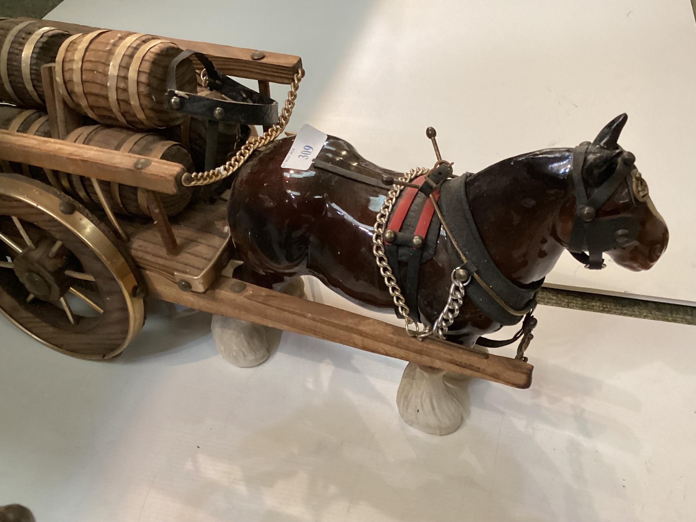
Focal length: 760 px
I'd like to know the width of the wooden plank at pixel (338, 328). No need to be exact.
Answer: 2 cm.
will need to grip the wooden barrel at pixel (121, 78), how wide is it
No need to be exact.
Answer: 6 cm.
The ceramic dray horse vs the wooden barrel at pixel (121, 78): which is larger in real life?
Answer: The ceramic dray horse.
